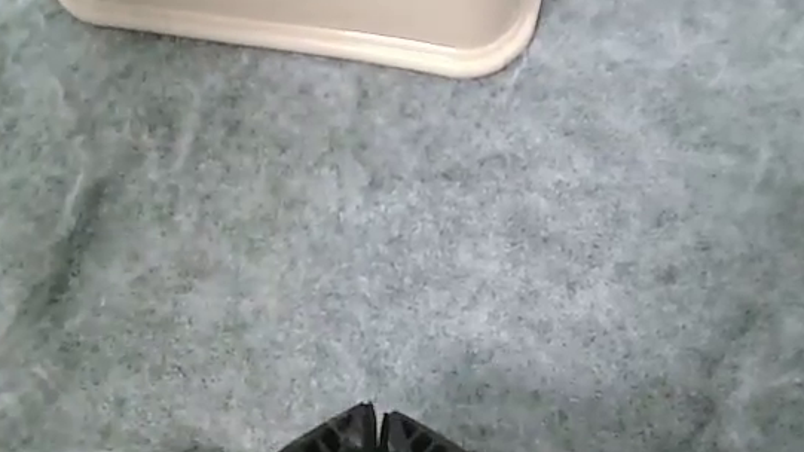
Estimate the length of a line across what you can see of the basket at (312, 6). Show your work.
Physical size ≈ 13.3 cm
Edge pixels: (78, 19), (537, 19)
Size in pixels = 537 - 78 = 459 px
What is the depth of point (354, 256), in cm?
17.1
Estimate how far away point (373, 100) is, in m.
0.18
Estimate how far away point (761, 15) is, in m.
0.18
